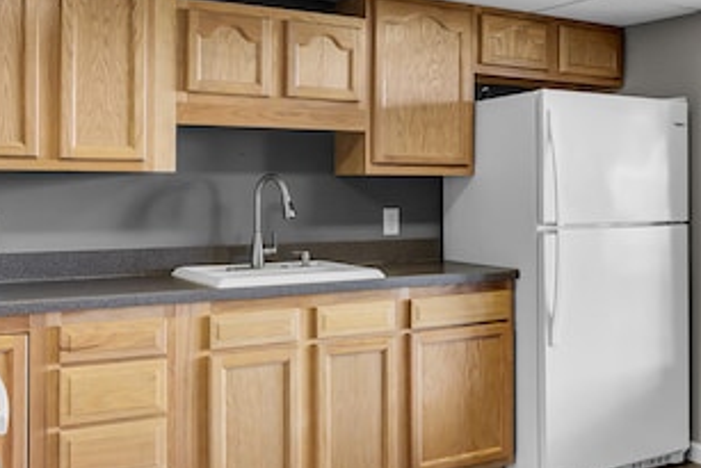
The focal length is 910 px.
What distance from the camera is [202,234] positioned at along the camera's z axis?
148 inches

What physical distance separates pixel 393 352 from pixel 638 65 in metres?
1.91

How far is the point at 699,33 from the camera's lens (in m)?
3.89

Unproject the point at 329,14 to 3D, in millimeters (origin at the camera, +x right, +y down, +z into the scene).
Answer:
(-78, -890, 3703)

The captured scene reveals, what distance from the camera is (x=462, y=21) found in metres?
3.87

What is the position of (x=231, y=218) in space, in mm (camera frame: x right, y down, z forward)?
(-473, -68, 3810)

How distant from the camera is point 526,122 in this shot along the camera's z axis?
362cm

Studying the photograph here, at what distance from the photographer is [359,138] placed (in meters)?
3.77

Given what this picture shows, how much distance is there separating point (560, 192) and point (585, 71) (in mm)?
943

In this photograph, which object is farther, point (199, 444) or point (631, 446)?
point (631, 446)

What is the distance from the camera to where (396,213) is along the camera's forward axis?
4.16m

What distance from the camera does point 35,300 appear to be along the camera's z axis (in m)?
2.91

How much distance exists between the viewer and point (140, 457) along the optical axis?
3.09 m

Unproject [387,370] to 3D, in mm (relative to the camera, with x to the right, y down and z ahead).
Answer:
(145, 519, 3483)

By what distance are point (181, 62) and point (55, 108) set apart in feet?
1.53

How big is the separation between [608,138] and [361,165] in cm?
103

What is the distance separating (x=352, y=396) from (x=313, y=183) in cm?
100

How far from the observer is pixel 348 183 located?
4.05m

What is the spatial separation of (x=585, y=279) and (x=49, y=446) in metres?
2.04

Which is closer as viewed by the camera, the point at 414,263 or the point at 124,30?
the point at 124,30

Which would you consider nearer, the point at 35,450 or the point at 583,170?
the point at 35,450
